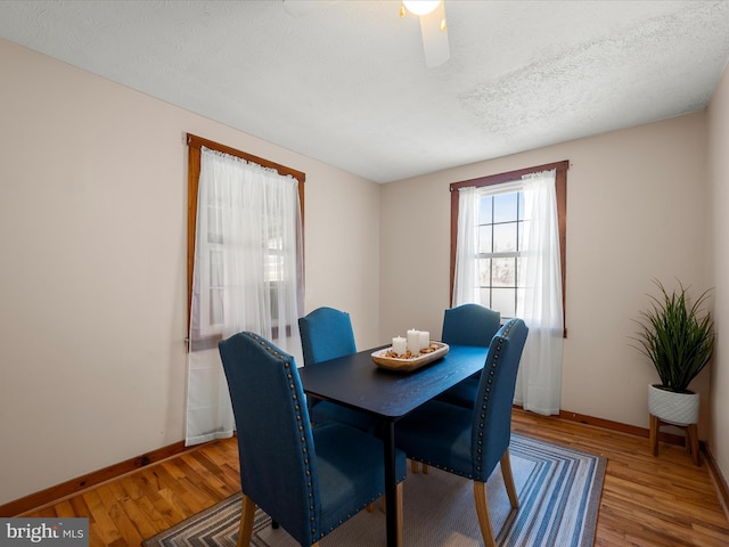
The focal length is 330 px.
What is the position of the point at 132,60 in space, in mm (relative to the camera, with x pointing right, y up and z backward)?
(-1341, 1229, -1898)

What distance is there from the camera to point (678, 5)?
4.86 feet

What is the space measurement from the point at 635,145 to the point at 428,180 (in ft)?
6.22

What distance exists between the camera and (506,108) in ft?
7.88

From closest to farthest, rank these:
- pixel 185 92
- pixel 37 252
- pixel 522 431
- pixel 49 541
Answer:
pixel 49 541 < pixel 37 252 < pixel 185 92 < pixel 522 431

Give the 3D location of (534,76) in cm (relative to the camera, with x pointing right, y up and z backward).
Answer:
(105, 121, -202)

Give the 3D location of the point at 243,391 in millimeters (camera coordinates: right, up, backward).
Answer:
(-458, -445, -1238)

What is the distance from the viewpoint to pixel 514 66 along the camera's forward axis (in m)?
1.93

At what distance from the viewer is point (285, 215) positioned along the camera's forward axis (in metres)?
3.08

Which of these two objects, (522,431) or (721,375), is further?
(522,431)

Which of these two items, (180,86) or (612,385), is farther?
(612,385)

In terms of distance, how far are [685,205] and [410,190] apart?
2489 millimetres

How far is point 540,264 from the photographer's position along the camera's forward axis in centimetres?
306

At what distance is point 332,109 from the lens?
2.45 meters

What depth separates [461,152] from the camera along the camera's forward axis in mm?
3238

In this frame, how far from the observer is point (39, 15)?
5.15 ft

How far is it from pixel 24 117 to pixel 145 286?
43.4 inches

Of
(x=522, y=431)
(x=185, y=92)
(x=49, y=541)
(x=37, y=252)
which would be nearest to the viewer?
(x=49, y=541)

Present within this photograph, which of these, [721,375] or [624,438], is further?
[624,438]

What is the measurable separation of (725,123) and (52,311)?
410 centimetres

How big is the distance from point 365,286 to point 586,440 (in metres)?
2.58

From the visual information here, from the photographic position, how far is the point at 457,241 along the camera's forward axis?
3.61 meters

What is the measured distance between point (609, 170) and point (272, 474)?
329cm
